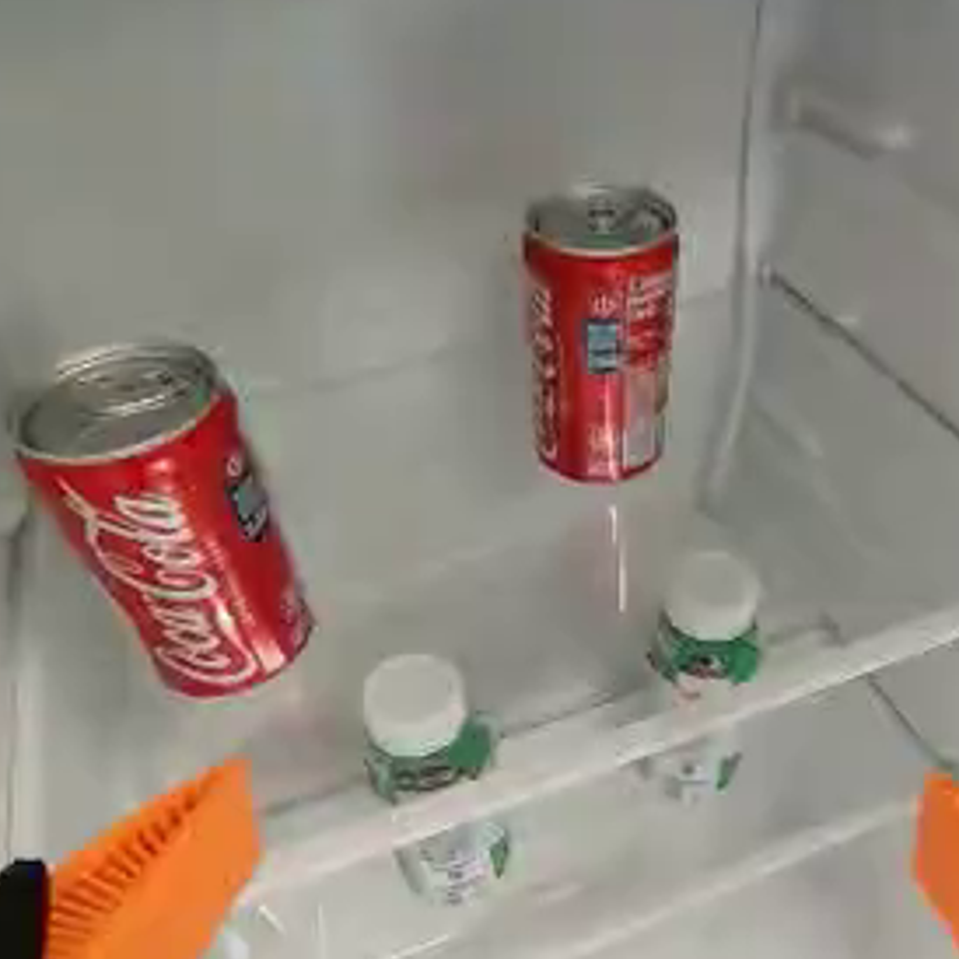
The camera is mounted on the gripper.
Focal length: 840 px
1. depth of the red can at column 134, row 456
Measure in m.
around 0.210 m
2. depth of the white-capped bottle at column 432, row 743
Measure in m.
around 0.320 m
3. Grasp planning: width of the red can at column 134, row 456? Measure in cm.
around 5.2 cm
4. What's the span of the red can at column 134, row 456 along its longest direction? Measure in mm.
around 108 mm
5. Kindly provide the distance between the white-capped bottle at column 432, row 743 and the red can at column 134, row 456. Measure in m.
around 0.152 m
